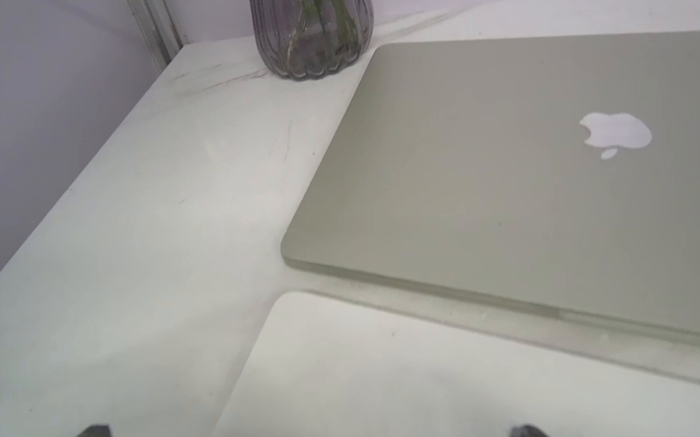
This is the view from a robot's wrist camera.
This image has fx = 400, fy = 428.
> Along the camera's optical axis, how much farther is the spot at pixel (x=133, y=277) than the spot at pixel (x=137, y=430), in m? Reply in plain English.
The extra depth of the spot at pixel (x=133, y=277) over the spot at pixel (x=137, y=430) is 0.063 m.
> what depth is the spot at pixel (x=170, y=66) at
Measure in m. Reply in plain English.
The spot at pixel (x=170, y=66) is at a depth of 0.438 m.
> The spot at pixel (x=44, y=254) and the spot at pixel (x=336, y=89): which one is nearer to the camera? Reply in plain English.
Comparing how far the spot at pixel (x=44, y=254) and the spot at pixel (x=336, y=89) are from the camera, the nearer is the spot at pixel (x=44, y=254).
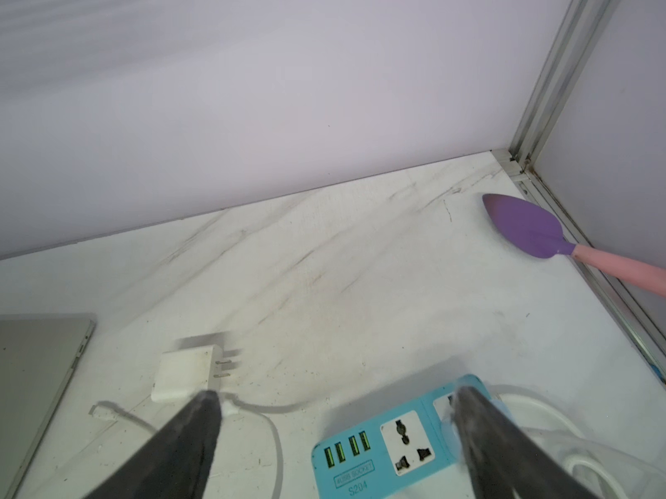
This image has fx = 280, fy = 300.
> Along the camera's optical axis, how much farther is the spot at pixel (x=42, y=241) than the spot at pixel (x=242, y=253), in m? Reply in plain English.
The extra depth of the spot at pixel (x=42, y=241) over the spot at pixel (x=242, y=253) is 0.063 m.
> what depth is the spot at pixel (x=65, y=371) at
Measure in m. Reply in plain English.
The spot at pixel (x=65, y=371) is at a depth of 0.324 m.
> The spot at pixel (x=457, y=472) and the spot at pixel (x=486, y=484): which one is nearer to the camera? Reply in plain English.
Comparing how far the spot at pixel (x=457, y=472) and the spot at pixel (x=486, y=484) are from the camera, the nearer is the spot at pixel (x=486, y=484).
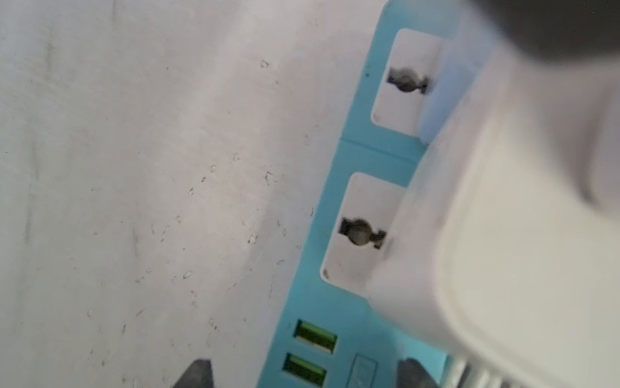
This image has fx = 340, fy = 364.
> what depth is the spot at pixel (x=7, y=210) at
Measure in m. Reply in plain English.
The spot at pixel (x=7, y=210) is at a depth of 0.156 m.
